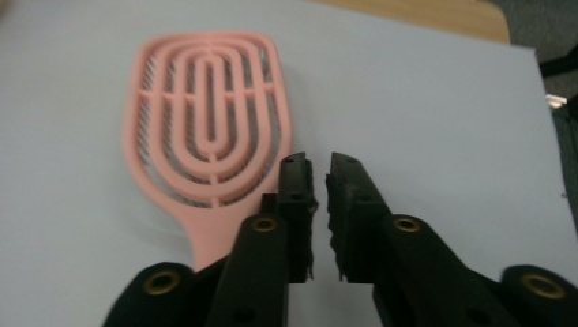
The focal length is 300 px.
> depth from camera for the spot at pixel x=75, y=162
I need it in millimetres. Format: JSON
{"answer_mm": 156}
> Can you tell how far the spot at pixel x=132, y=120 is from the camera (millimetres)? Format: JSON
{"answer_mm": 129}
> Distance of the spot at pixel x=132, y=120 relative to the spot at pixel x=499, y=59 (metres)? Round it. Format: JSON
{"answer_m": 0.25}
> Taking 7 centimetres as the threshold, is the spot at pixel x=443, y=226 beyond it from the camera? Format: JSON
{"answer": true}
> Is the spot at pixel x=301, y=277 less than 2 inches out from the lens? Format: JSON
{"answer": false}
